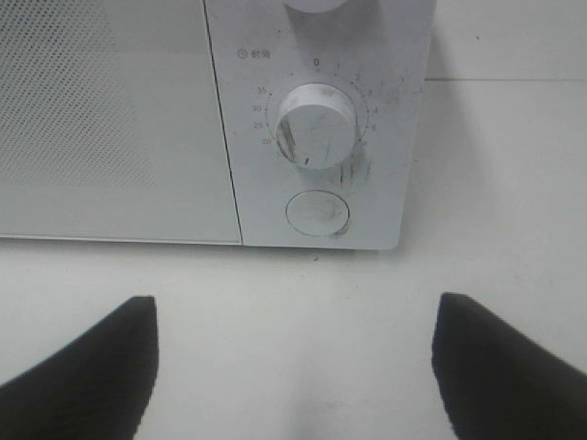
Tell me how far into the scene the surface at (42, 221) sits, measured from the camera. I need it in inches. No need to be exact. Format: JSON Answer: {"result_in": 12}
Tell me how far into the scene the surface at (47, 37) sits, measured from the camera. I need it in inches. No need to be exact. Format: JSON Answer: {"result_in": 8}
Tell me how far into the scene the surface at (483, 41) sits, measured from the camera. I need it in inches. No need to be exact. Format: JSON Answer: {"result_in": 21}
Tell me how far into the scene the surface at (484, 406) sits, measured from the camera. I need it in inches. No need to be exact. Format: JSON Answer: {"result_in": 4}
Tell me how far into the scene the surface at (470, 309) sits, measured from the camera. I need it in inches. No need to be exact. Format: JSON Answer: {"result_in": 4}
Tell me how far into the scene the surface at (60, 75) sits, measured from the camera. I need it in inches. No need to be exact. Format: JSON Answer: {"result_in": 9}
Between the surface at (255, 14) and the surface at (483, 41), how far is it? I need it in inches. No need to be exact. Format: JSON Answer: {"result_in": 17}
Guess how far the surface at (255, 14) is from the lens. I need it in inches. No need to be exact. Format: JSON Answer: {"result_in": 8}
